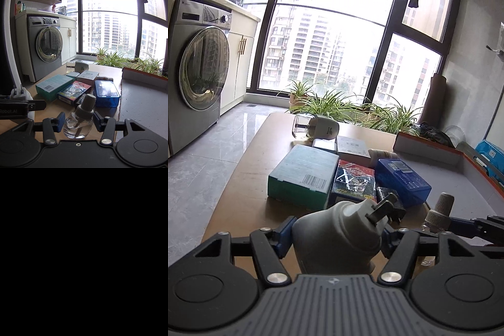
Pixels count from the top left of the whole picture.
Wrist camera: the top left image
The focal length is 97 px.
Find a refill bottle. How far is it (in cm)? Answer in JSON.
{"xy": [79, 124], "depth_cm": 12.0}
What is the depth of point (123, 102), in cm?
23.7
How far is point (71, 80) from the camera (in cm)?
29.0
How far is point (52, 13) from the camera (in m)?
0.949
